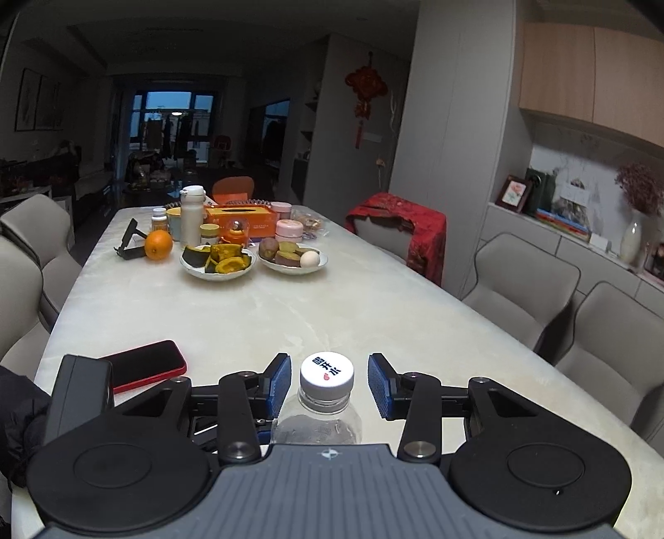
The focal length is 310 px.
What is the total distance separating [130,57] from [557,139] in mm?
5552

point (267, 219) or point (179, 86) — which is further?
point (179, 86)

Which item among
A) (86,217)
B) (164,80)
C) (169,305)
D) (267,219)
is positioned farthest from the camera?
(164,80)

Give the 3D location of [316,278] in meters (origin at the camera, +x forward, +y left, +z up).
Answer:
(0.726, 0.035, 0.019)

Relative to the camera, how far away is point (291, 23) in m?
2.258

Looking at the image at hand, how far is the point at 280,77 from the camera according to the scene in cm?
348.3

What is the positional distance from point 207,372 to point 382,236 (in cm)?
115.1

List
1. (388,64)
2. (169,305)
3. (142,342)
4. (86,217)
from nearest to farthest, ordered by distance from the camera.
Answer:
(142,342), (169,305), (388,64), (86,217)

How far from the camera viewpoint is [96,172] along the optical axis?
3.671 meters

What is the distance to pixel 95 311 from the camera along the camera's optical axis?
17.61 inches

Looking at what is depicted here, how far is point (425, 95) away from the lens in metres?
1.548

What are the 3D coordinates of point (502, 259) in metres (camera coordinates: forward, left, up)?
(1.109, -0.689, 0.108)

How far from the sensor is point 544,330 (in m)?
0.946

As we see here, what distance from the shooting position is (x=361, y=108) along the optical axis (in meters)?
2.904

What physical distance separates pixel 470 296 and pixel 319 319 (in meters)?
0.928

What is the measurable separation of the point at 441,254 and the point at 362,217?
431 millimetres

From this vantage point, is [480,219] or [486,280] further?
[480,219]

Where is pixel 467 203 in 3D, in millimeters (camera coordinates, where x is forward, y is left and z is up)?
(1437, -698, 426)

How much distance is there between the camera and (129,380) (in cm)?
32.6

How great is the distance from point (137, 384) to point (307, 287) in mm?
413

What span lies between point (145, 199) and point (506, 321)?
3798 millimetres

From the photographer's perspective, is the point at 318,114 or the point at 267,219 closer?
the point at 267,219

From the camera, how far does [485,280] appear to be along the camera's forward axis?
1.182 m
